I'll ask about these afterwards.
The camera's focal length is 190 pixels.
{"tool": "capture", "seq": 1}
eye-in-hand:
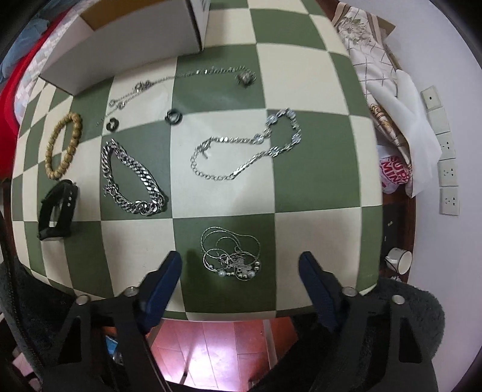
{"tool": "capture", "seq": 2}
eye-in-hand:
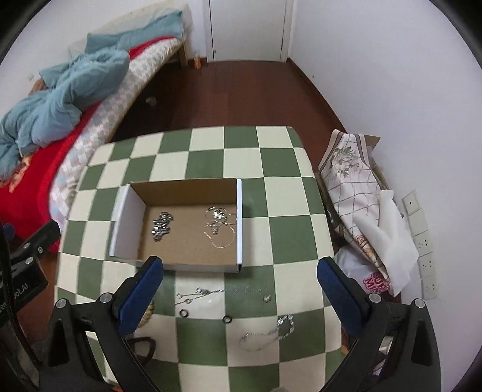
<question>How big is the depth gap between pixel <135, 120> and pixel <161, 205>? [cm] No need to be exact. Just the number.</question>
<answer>84</answer>
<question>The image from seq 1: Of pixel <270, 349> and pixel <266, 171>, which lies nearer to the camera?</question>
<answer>pixel <266, 171></answer>
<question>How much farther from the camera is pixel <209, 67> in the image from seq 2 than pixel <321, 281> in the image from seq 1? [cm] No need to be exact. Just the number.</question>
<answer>155</answer>
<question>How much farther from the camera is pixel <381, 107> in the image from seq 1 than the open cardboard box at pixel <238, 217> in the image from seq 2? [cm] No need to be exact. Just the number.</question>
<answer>11</answer>
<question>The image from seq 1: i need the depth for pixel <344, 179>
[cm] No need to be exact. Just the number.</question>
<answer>13</answer>
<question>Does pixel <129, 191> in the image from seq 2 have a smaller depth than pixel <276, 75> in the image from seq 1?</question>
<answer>no</answer>
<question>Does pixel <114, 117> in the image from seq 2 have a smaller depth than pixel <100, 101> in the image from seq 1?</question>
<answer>no</answer>
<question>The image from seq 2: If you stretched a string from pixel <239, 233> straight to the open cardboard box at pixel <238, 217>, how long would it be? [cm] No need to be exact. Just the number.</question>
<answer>2</answer>
